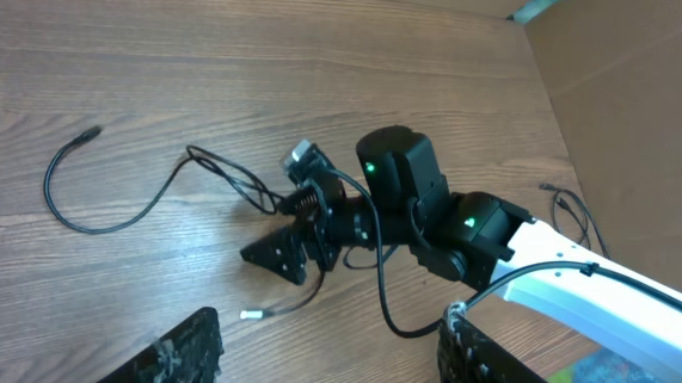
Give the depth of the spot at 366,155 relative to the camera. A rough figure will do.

~367 mm

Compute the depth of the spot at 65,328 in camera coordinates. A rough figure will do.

~424 mm

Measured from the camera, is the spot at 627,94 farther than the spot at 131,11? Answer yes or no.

yes

